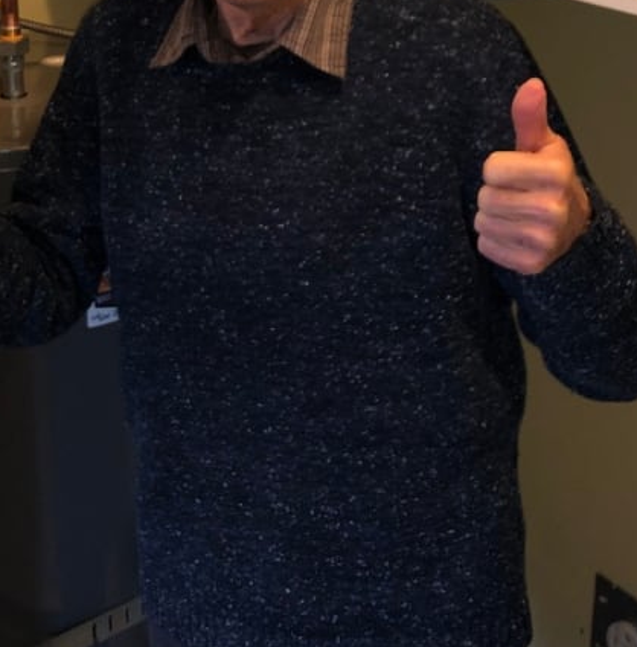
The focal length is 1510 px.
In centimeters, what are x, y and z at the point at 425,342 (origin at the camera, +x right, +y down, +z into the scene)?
(8, 1, 120)

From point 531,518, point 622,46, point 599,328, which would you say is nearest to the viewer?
point 599,328

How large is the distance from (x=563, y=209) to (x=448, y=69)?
0.23 meters

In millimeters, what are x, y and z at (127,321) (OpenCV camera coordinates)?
(-162, -2, 1279)

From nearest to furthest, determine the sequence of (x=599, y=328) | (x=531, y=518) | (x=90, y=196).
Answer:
(x=599, y=328)
(x=90, y=196)
(x=531, y=518)

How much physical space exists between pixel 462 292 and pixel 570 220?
0.68ft

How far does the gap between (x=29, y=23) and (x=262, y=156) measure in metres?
0.64

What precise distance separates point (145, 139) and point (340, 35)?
0.61 feet

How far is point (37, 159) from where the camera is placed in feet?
4.27

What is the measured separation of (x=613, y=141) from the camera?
1.59 meters

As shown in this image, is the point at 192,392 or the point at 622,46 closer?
the point at 192,392

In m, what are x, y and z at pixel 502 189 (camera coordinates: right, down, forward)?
(0.12, -0.08, 0.97)

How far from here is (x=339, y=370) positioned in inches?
47.4

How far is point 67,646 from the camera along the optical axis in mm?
1629

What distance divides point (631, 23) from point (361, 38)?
47cm

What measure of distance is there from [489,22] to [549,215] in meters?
0.27

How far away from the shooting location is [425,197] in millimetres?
1168

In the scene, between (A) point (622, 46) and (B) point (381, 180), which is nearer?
(B) point (381, 180)

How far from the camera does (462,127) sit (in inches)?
45.8

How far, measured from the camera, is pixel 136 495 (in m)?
1.35

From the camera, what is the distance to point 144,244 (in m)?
1.24

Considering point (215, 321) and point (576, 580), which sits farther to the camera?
point (576, 580)

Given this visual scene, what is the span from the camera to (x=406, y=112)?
1160mm
